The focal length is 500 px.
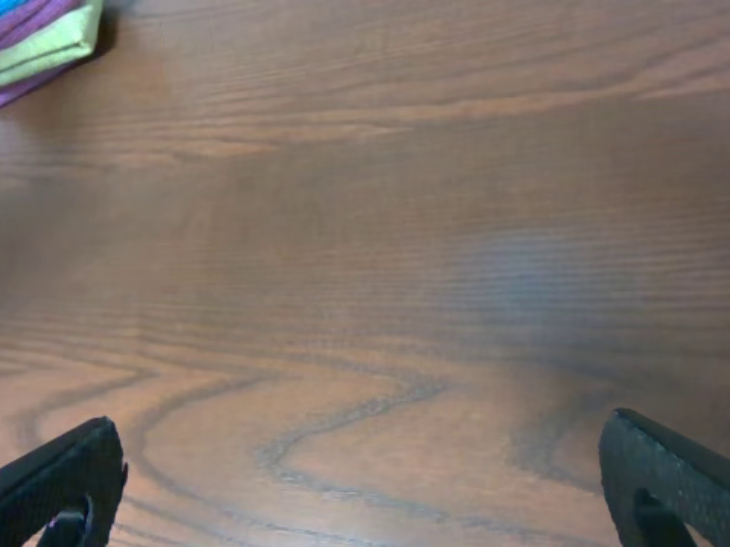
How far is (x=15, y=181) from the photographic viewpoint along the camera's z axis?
1.534 feet

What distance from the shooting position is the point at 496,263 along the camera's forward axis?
0.282 m

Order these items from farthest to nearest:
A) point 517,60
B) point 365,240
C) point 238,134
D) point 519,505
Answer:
point 238,134
point 517,60
point 365,240
point 519,505

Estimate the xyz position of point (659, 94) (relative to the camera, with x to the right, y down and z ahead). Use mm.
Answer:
(177, -108, 300)

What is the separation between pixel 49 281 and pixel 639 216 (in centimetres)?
42.2

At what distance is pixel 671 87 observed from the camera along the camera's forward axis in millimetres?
300

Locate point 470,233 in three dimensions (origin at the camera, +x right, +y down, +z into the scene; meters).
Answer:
(0.063, -0.024, 0.296)

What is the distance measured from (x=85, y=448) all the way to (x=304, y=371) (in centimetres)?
20.5

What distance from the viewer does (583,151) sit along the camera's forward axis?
0.299m

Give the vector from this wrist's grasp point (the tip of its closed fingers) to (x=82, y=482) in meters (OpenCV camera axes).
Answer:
(-0.046, 0.002, -0.011)

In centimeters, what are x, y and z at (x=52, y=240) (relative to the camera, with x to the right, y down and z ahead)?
(-26.7, -2.8, 41.0)

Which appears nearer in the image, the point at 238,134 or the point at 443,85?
the point at 443,85

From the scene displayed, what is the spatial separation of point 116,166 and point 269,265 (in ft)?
0.675

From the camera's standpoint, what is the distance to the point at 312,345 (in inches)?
11.55

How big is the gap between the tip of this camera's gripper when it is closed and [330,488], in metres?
0.177

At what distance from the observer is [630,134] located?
0.294 m

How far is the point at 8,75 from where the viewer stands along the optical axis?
1.664ft

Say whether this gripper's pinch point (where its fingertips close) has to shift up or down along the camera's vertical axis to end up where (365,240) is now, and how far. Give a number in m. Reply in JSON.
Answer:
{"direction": "up", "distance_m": 0.055}

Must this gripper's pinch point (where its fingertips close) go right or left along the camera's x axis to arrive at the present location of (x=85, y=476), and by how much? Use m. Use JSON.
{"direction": "left", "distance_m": 0.046}

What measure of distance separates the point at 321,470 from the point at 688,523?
8.43 inches

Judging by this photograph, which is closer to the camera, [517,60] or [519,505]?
[519,505]

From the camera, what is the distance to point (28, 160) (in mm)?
478

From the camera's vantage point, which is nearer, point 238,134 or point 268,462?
point 268,462

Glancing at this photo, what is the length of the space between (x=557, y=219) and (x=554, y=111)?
0.265ft

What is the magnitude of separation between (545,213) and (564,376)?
0.095 meters

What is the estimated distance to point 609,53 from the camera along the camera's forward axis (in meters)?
0.325

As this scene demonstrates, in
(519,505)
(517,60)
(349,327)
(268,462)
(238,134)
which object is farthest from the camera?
(238,134)
